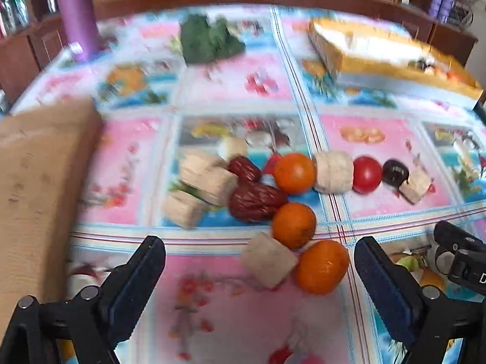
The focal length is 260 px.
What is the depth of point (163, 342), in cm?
12.3
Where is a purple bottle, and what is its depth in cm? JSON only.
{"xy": [74, 3], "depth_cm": 27.7}
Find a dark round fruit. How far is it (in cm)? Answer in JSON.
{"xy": [395, 172], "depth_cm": 20.4}
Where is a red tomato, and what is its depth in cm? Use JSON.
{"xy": [366, 175], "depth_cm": 19.3}
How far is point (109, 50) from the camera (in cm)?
38.1
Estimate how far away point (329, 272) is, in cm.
13.4
